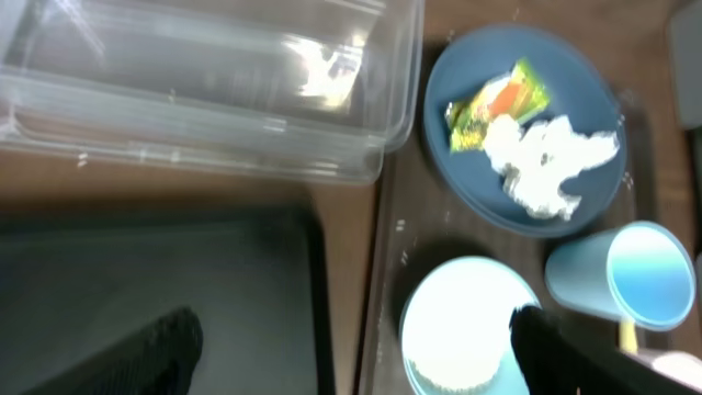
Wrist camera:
Is the large dark-blue plate at 480,56 still farther away than 60 centimetres along the line the tool tip is pointing?
No.
How far to go forward till I'm level with the yellow-green snack wrapper at 512,94? Use a full sentence.
The along-axis distance from the fingertips to the yellow-green snack wrapper at 512,94 works out to 29.9 centimetres.
how far sideways is the large dark-blue plate at 480,56 from the tool tip
Use a full sentence.
The side offset from the fingertips to the large dark-blue plate at 480,56 works out to 12.6 centimetres right.
need to line up on the yellow-green snack wrapper at 512,94, how much each way
Use a full sentence.
To line the gripper up with the yellow-green snack wrapper at 512,94, it should move 16.1 centimetres right and 0.8 centimetres up.
Wrist camera view: which way, up or down, to aim the gripper at the large dark-blue plate at 480,56? Use a full sentence.
In this camera frame, the fingers aim at the large dark-blue plate at 480,56 once they move up.
